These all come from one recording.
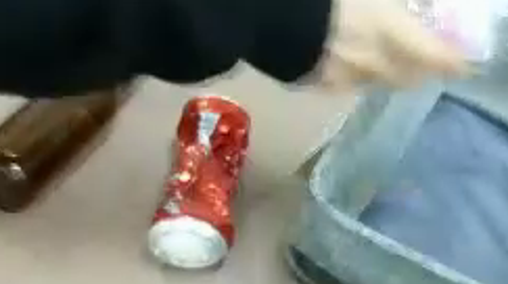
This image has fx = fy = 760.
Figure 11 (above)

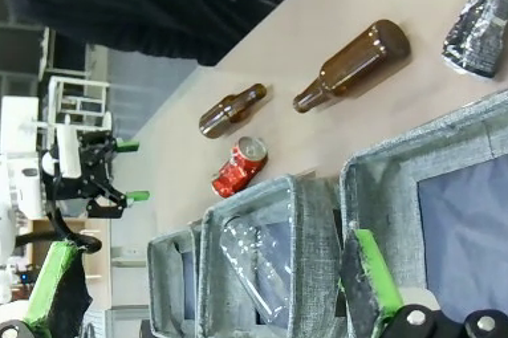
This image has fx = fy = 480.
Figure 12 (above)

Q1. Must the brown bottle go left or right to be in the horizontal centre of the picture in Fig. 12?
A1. left

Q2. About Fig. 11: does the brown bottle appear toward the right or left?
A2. left

